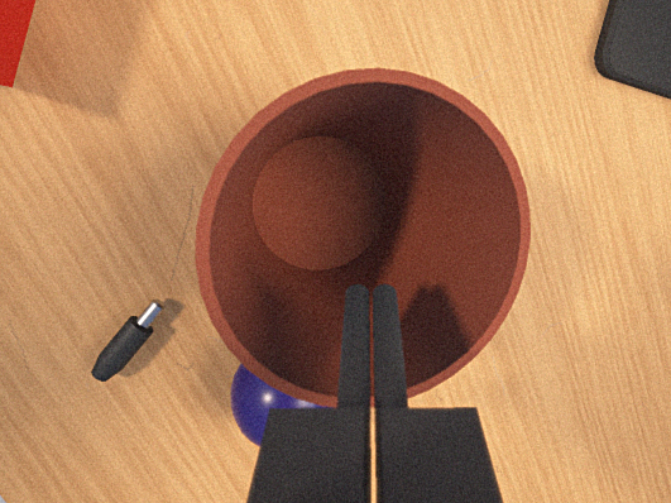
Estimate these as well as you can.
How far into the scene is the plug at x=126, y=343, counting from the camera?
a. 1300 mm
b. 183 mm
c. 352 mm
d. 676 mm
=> b. 183 mm
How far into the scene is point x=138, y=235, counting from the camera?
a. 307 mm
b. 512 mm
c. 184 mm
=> c. 184 mm
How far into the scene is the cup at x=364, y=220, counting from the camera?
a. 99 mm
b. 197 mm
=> b. 197 mm
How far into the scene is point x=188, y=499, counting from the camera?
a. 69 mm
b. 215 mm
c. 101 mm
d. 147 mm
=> b. 215 mm
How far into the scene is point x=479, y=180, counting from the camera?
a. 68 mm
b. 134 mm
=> b. 134 mm
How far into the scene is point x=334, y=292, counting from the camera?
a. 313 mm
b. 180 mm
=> b. 180 mm
